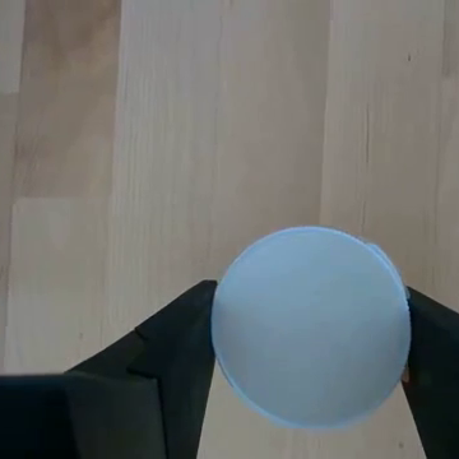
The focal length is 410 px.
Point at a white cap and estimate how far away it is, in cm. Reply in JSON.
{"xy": [313, 319], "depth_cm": 9.1}
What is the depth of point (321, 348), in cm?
9.0
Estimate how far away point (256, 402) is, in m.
0.09
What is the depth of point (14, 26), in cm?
19.0
